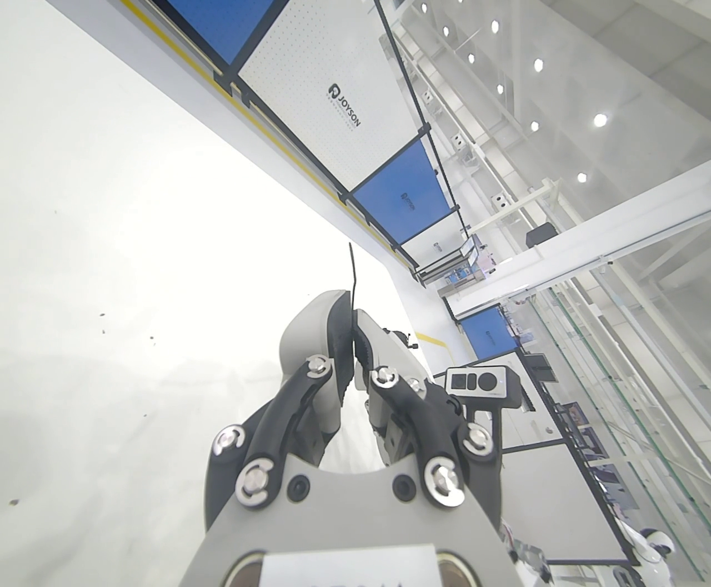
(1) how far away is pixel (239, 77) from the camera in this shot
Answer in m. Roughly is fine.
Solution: Approximately 1.67 m.
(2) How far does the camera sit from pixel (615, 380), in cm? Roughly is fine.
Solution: Approximately 428 cm.
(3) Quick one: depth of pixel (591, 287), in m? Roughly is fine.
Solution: Approximately 4.61 m.
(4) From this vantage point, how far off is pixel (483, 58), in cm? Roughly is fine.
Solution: Approximately 480 cm.
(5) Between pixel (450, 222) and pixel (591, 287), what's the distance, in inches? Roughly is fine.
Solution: Approximately 141 in.
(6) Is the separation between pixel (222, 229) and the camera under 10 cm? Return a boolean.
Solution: False
